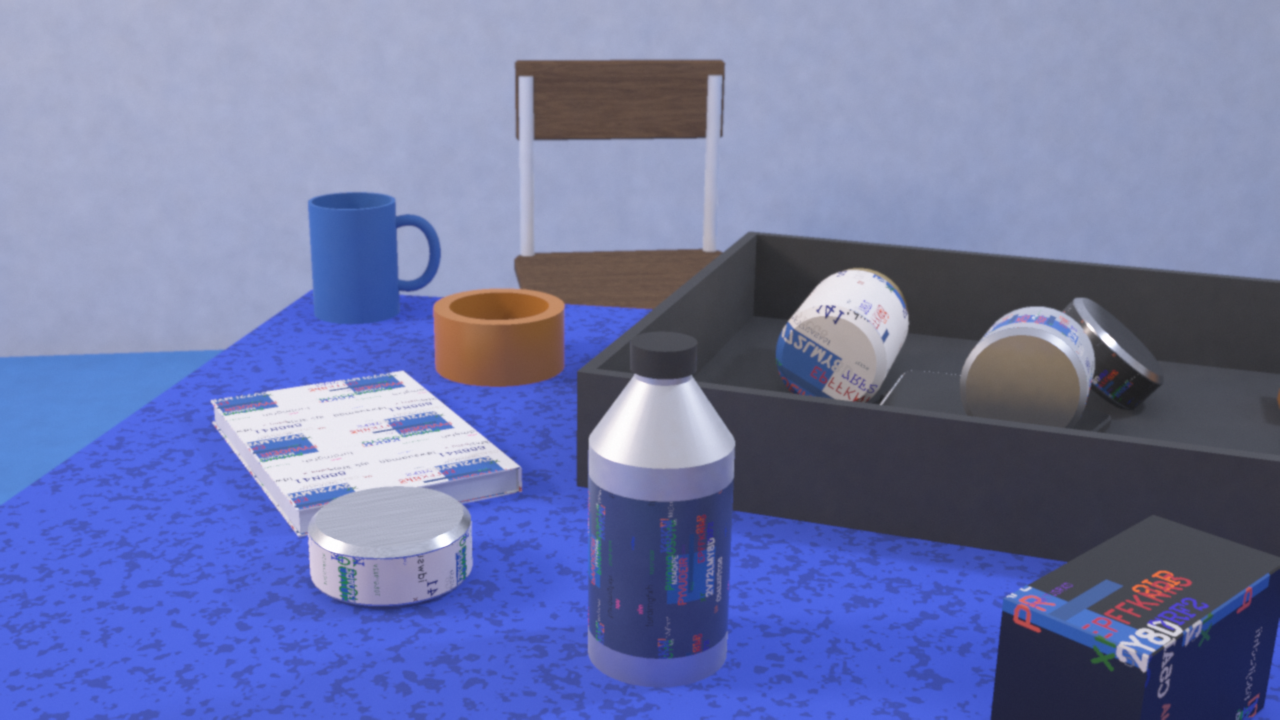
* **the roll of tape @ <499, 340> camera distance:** 41 inches
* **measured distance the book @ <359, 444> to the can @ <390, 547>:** 8 inches
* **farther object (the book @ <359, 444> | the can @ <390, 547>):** the book
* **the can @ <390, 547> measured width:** 3 inches
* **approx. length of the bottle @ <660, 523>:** 6 inches
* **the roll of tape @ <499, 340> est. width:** 4 inches
